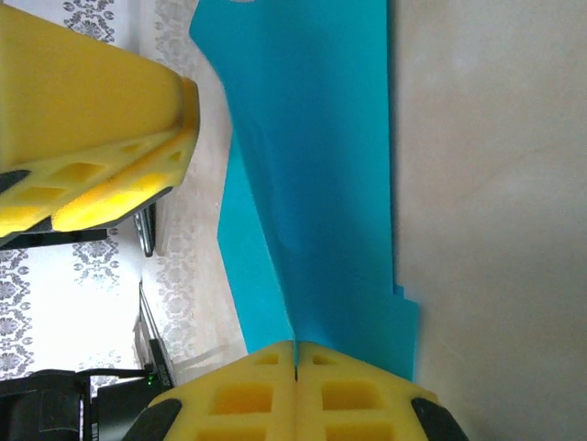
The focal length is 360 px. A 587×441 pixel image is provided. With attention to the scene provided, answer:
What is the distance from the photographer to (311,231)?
107 mm

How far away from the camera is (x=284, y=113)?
0.384 ft

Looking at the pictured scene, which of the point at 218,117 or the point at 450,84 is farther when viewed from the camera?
the point at 218,117

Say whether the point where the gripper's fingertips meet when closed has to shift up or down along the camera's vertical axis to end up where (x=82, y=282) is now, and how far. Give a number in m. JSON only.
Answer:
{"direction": "down", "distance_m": 0.065}

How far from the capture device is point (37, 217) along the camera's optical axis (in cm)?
9.6

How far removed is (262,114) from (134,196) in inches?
2.08

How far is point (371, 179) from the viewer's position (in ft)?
0.278

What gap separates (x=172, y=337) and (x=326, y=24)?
0.331 m

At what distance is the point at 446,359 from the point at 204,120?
0.641 ft

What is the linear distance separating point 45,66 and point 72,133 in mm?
14

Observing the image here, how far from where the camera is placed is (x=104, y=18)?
57.9 cm

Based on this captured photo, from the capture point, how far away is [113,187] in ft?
0.327

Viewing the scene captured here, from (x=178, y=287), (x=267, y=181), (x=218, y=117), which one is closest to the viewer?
(x=267, y=181)

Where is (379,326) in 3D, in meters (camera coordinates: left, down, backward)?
(-0.020, 0.024, -0.085)

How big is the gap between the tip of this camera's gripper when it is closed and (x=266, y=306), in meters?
0.046

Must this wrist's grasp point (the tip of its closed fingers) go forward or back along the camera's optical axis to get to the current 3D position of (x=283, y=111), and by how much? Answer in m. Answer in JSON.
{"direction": "forward", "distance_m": 0.024}

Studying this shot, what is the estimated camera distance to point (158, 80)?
84mm

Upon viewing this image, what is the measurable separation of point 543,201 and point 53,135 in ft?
0.295

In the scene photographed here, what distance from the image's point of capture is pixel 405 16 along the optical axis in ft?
0.245

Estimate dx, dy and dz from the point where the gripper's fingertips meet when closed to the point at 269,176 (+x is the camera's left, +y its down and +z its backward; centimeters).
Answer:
(0.9, -5.2, -3.3)

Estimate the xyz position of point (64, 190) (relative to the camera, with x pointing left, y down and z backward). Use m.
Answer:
(0.056, -0.008, -0.088)

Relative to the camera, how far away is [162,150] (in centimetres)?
9.2

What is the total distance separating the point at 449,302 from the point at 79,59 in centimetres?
9.0

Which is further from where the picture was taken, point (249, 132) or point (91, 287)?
point (91, 287)

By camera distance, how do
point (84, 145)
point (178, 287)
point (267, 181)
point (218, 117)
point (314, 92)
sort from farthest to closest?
point (178, 287) → point (218, 117) → point (267, 181) → point (314, 92) → point (84, 145)

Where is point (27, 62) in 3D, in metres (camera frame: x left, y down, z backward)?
(0.054, -0.033, -0.072)

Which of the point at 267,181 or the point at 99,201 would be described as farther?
the point at 267,181
